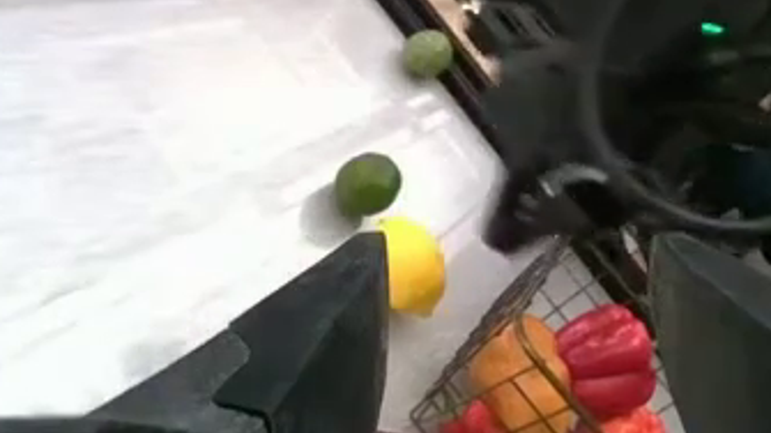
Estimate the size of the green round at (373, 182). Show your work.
Physical span ≈ 4.8 cm
Opposite edges: (333, 193), (398, 176)
Span in pixels = √((398 − 333)² + (193 − 176)²) = 67 px
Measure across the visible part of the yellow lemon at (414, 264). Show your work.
Physical span ≈ 6.4 cm
Opposite edges: (409, 219), (420, 313)
Span in pixels = √((420 − 409)² + (313 − 219)²) = 95 px
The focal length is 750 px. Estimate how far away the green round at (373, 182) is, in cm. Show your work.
Distance from the camera = focal length × physical span / span in pixels = 750 × 4.8 / 67 = 53.7 cm
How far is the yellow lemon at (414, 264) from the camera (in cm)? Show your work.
Distance from the camera = focal length × physical span / span in pixels = 750 × 6.4 / 95 = 50.5 cm
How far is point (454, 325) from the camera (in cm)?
56.4
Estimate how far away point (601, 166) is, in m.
0.305
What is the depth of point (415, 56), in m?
0.749
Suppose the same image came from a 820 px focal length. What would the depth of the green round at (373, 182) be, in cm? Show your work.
Distance from the camera = focal length × physical span / span in pixels = 820 × 4.8 / 67 = 58.7 cm
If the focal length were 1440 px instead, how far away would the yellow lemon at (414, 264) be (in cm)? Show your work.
Distance from the camera = focal length × physical span / span in pixels = 1440 × 6.4 / 95 = 97.0 cm
